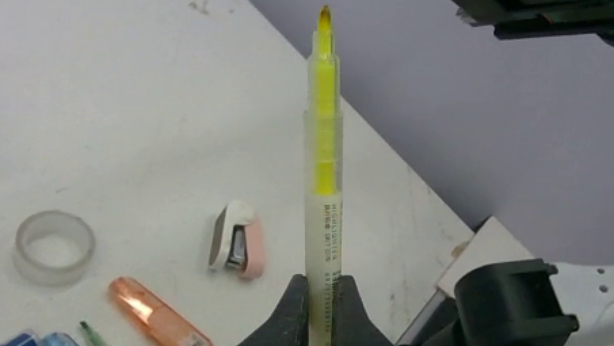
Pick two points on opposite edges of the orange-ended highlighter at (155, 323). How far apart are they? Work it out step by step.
Actual span: about 2.5 cm
Opposite edges: (146, 335), (170, 308)
Span in pixels = sqrt((170 - 146)^2 + (335 - 308)^2) = 36 px
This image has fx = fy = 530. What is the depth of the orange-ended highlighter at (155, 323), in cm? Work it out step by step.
Distance = focal length * actual span / span in pixels = 530 * 2.5 / 36 = 36.8 cm
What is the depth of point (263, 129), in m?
0.578
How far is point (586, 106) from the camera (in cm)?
61.2
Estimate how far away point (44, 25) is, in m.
0.491
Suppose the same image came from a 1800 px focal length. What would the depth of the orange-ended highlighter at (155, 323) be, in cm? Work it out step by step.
Distance = focal length * actual span / span in pixels = 1800 * 2.5 / 36 = 125.0 cm
